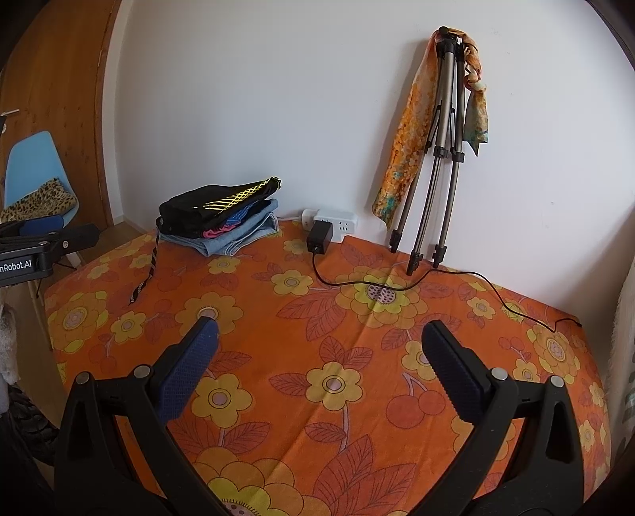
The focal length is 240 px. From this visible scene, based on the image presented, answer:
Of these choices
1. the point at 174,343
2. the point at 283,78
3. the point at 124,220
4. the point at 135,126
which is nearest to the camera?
the point at 174,343

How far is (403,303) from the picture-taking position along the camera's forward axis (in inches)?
15.74

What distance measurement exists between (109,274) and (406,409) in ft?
1.928

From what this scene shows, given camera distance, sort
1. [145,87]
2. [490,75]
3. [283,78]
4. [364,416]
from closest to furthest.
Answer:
[364,416] → [490,75] → [283,78] → [145,87]

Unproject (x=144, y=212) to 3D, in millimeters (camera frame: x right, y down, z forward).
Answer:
(-1017, -221, 1151)

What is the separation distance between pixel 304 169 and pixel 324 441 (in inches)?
22.20

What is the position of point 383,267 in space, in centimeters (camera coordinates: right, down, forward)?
(13.4, 3.4, 49.3)

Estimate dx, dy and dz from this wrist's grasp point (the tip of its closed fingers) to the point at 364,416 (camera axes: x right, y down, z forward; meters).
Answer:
(0.049, 0.145, 0.092)

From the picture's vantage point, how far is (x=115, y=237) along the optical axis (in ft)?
3.944

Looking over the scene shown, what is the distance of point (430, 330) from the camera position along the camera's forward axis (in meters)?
0.097

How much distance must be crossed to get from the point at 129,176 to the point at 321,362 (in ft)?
5.080

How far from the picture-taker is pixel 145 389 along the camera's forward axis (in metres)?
0.054

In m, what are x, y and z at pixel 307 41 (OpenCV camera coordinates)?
(-0.027, -0.508, 0.431)

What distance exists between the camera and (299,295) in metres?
0.395

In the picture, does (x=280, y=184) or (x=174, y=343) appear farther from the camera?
(x=280, y=184)

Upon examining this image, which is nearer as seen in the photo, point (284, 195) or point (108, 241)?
point (284, 195)

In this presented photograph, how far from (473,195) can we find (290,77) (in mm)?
507

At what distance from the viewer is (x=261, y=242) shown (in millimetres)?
544

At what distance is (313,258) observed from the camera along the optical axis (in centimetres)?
47.6

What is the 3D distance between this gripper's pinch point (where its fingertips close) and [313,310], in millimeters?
244

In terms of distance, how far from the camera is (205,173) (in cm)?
76.3

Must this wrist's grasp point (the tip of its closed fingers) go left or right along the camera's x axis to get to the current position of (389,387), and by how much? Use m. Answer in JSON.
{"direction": "right", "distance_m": 0.084}

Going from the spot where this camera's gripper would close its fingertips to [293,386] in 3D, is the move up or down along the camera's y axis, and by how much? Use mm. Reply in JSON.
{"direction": "down", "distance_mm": 119}

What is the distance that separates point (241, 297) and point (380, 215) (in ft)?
1.088

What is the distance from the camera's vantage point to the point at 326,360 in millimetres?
288

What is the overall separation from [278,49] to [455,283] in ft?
2.332

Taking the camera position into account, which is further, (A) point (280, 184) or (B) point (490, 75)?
(A) point (280, 184)
